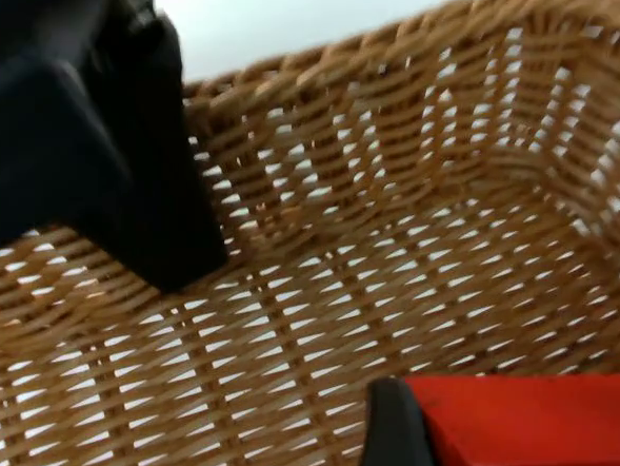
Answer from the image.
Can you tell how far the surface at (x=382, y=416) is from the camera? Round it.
about 10cm
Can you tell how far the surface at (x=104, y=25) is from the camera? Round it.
about 13cm
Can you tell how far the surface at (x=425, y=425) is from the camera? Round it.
about 9cm
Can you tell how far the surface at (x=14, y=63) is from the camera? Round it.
about 8cm
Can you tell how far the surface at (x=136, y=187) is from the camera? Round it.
about 16cm
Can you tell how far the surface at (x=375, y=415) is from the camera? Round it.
about 10cm
